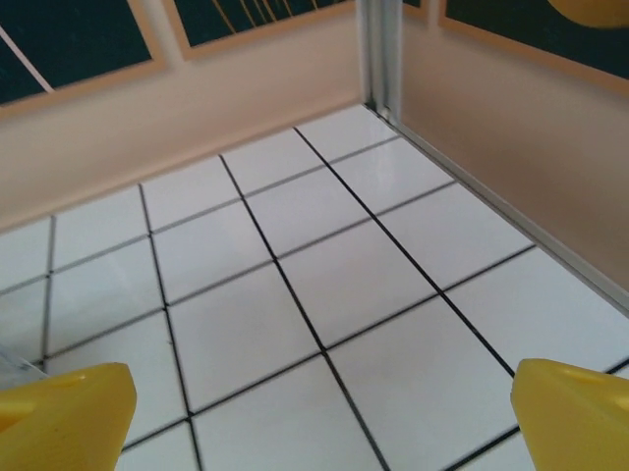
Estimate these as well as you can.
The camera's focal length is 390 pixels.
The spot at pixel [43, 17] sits 0.361 meters from the camera.
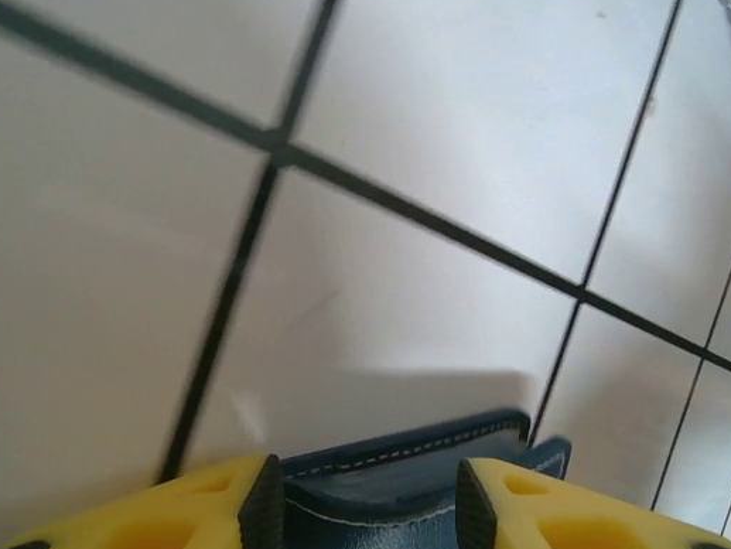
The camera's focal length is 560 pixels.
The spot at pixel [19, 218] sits 0.069 meters from the camera.
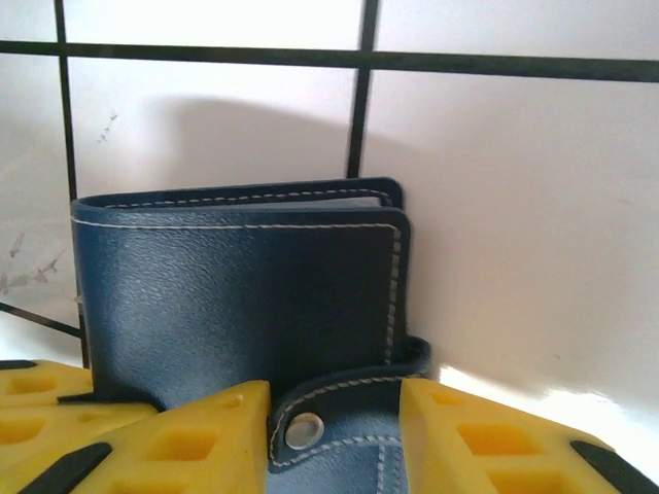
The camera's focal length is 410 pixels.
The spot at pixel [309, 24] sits 0.098 meters from the camera.
